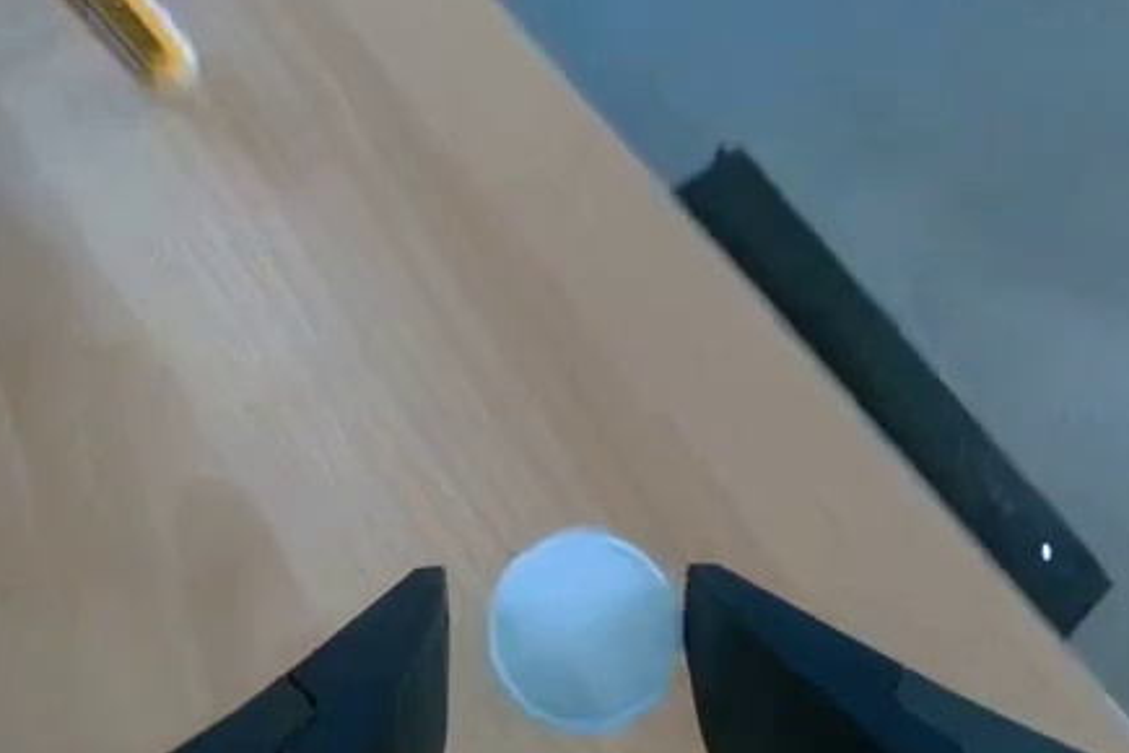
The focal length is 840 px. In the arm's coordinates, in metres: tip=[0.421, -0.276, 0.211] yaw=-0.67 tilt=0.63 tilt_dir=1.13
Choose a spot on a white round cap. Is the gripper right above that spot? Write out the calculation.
White round cap: at (577, 684)
Spot straight below the gripper: (584, 601)
Gap right in the image ≈ -0.001 m
Gap up in the image ≈ -0.011 m
Image right, in the arm's axes = (cos(yaw), sin(yaw)) = (cos(-0.67), sin(-0.67)) = (0.784, -0.621)
Image up, in the arm's axes = (-sin(yaw), cos(yaw)) = (0.621, 0.784)
Move = gap right × image right + gap up × image up = -0.001 × (0.784, -0.621) + (-0.011) × (0.621, 0.784) = (-0.008, -0.008) m
New position = tip + move = (0.421, -0.276) + (-0.008, -0.008) = (0.413, -0.284) m
Length of the move = √((-0.008)² + (-0.008)²) = 0.011 m
Lined up (within 0.02 m)? 0.011 < 0.02, so yes
